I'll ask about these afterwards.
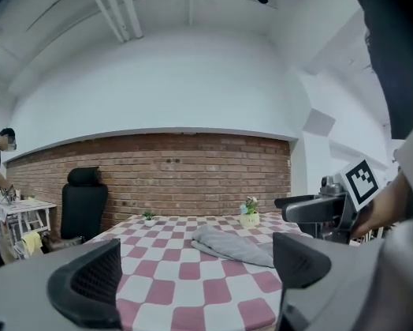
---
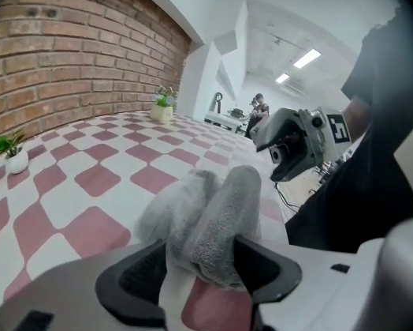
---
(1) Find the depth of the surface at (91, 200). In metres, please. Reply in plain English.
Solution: Roughly 0.131 m from the viewpoint.
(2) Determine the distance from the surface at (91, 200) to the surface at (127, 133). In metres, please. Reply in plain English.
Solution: approx 0.300 m
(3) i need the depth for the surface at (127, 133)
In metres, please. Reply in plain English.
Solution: 0.360 m or so.
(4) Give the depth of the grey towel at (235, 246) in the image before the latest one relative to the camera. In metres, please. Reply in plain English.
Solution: The depth is 0.382 m.
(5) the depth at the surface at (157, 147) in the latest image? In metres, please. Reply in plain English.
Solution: Around 0.334 m.
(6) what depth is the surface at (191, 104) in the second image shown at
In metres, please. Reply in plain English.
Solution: About 1.121 m from the camera.
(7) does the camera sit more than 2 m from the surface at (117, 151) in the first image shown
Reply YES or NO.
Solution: NO
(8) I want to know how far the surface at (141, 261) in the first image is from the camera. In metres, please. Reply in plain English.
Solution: The depth is 0.293 m.
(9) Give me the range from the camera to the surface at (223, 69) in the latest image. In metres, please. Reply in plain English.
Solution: Roughly 1.600 m.
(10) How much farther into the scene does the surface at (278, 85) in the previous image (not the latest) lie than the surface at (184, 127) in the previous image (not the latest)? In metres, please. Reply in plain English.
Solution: Approximately 0.175 m.
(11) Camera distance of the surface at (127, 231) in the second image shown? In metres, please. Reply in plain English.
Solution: Depth: 0.119 m.
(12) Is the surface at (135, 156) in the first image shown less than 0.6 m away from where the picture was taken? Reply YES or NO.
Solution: NO
